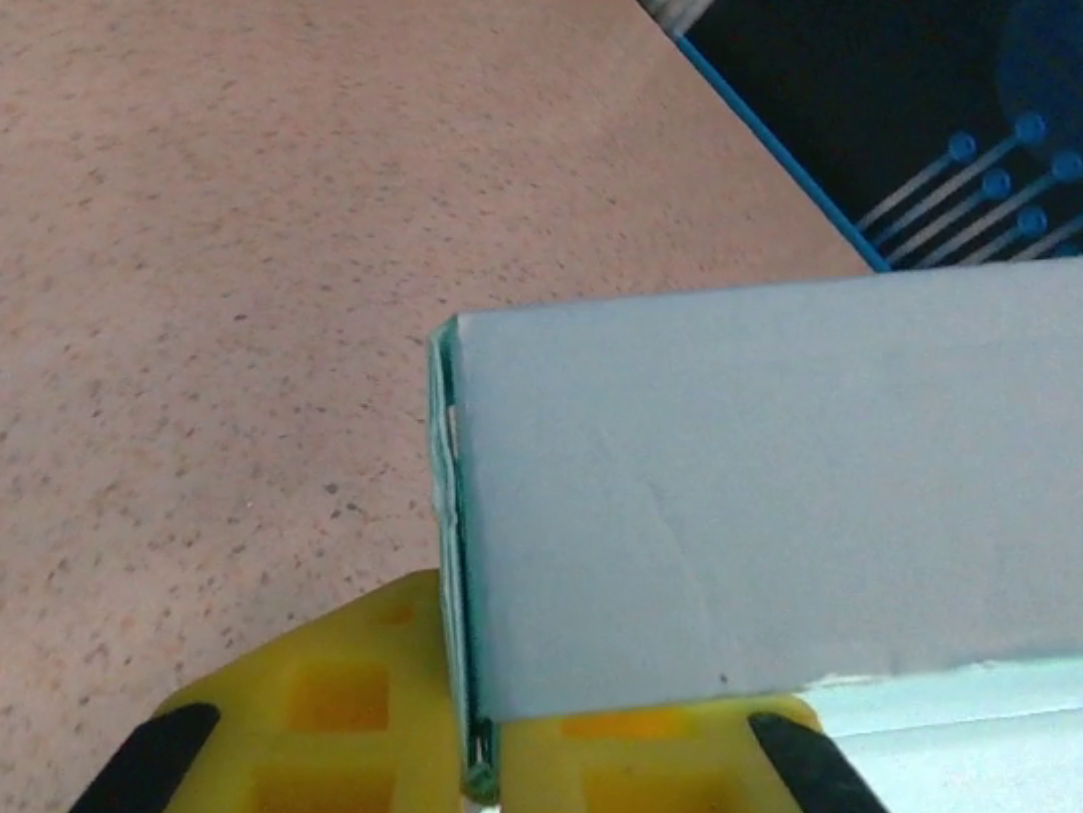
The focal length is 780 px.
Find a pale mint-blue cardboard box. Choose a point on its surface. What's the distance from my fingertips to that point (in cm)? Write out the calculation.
Where the fingertips would meet: at (482, 624), depth: about 9.3 cm
Pale mint-blue cardboard box: at (788, 488), depth: about 6.8 cm
Forward = object depth - fingertip depth = 6.8 - 9.3 = -2.5 cm
Right of the fingertips: about 2.7 cm
Down from the fingertips: about -2.1 cm
Total distance = sqrt(forward^2 + right^2 + down^2) = sqrt((-2.5)^2 + 2.7^2 + (-2.1)^2) = 4.2 cm
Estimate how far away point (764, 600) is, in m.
0.064
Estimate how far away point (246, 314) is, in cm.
27.9
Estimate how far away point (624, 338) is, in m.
0.076
